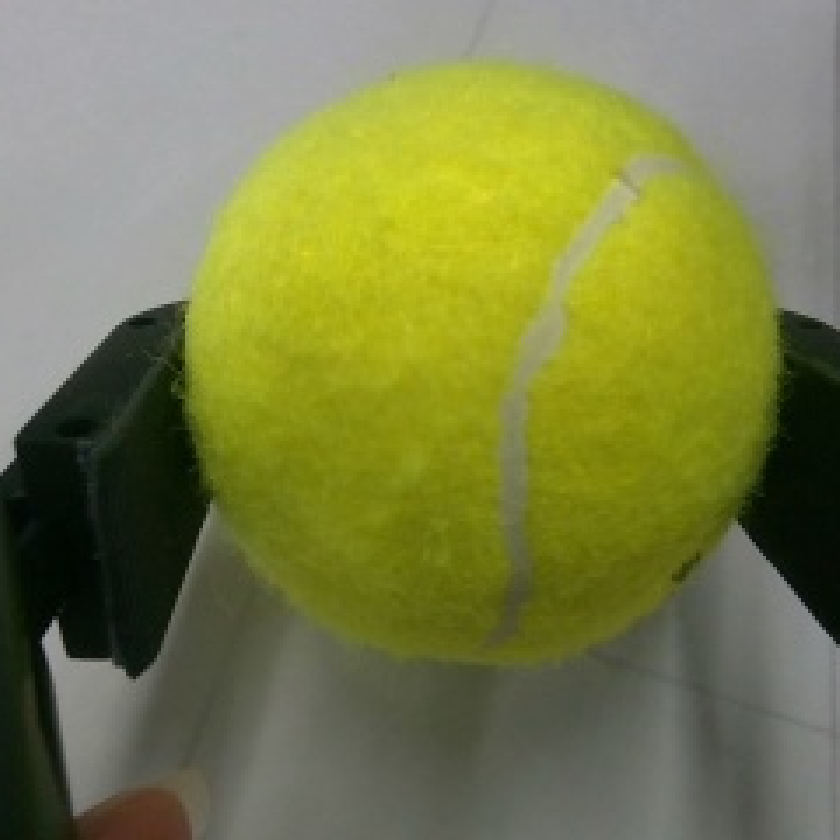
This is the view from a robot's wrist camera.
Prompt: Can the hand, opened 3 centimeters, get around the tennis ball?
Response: No.

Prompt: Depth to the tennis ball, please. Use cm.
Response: About 5.4 centimeters.

